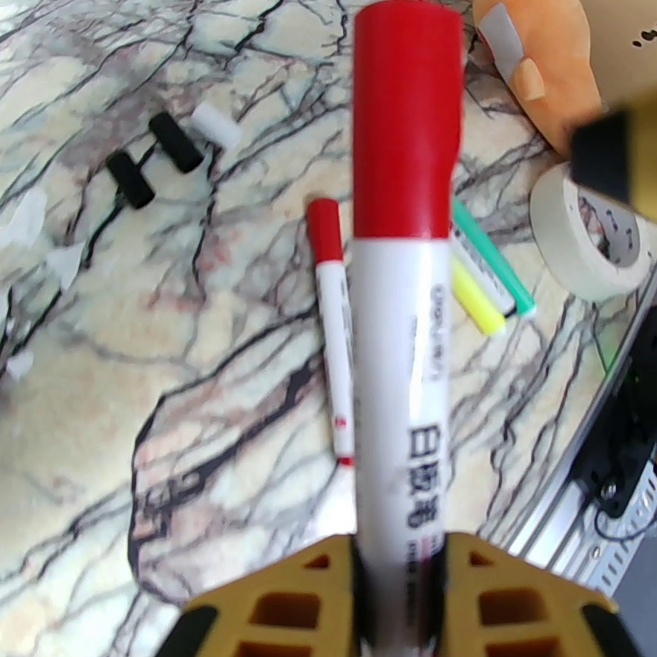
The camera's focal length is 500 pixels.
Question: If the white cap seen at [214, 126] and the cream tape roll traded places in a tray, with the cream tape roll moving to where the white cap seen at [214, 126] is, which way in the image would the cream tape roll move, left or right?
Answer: left

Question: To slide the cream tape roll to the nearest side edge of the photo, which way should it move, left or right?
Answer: right

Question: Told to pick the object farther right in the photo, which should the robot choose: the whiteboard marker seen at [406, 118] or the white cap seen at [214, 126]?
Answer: the whiteboard marker

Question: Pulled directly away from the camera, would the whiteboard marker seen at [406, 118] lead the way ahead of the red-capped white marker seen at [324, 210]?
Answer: no

